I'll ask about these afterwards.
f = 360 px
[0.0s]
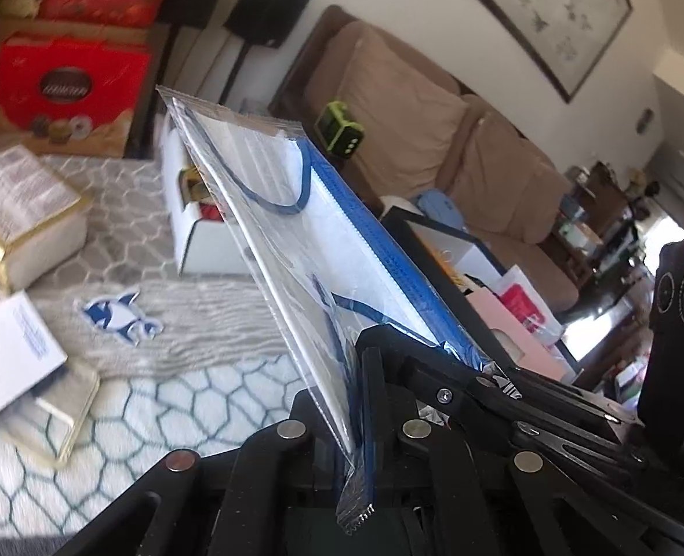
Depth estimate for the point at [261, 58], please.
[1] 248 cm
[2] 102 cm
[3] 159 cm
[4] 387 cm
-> [2]
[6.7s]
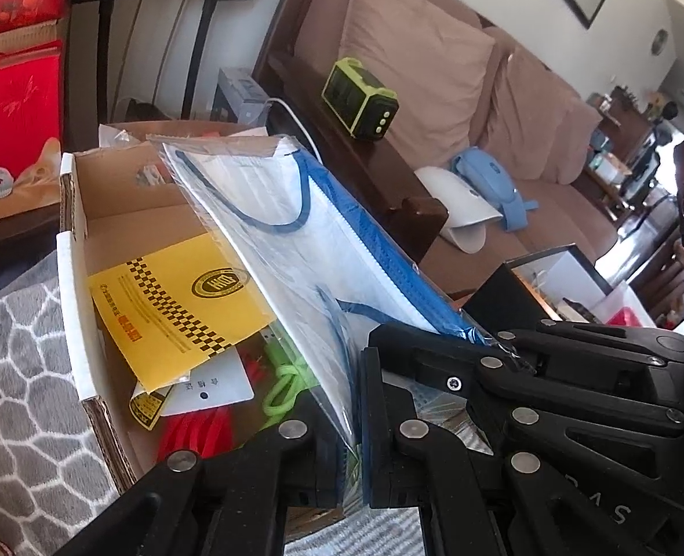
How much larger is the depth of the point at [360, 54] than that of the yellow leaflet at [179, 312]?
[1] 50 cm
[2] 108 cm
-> [1]
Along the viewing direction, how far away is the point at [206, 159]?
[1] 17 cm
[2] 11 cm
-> [1]
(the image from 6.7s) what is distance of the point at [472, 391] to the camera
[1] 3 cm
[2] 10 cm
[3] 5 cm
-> [2]
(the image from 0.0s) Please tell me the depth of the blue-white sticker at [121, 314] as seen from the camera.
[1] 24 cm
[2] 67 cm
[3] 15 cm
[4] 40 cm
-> [1]
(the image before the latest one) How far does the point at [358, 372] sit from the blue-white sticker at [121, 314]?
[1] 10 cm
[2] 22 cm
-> [2]
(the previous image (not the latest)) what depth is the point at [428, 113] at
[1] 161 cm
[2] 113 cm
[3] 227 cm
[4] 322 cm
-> [2]
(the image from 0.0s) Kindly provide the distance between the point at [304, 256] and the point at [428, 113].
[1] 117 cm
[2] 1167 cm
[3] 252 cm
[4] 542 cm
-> [1]
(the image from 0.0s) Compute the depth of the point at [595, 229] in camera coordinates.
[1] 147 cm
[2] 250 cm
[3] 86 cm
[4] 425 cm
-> [2]
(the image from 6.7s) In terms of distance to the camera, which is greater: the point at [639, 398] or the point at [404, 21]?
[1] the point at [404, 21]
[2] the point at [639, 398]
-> [1]
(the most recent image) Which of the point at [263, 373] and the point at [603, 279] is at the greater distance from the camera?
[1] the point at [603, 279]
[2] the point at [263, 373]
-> [1]
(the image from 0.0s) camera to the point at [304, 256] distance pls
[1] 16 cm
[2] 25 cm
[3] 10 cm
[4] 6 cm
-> [1]
